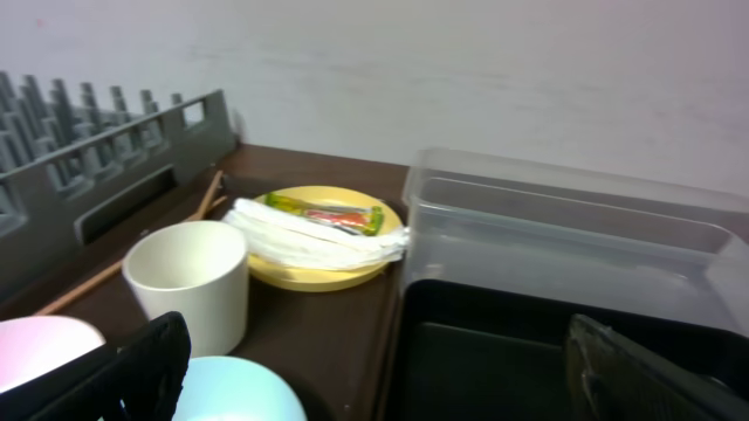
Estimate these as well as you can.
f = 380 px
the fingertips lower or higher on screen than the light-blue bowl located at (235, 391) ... higher
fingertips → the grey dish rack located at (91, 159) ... 41.7 cm
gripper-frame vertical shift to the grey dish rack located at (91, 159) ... 4.3 cm down
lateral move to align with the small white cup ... 14.2 cm to the left
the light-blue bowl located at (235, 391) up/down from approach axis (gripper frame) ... 12.6 cm down
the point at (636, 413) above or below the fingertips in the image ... below
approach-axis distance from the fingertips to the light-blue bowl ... 9.1 cm
